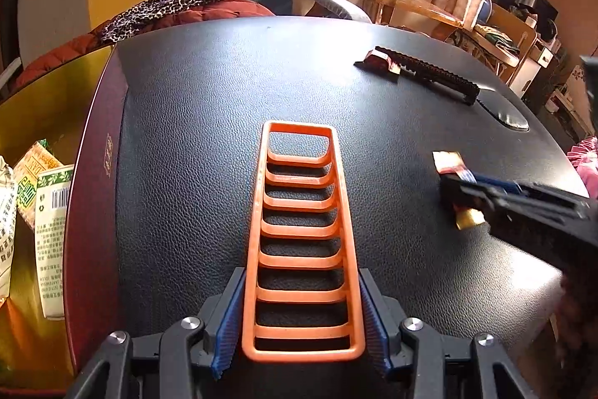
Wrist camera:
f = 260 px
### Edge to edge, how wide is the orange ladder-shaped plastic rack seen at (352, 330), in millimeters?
49 mm.

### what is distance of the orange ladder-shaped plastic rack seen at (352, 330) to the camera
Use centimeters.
9.7 cm.

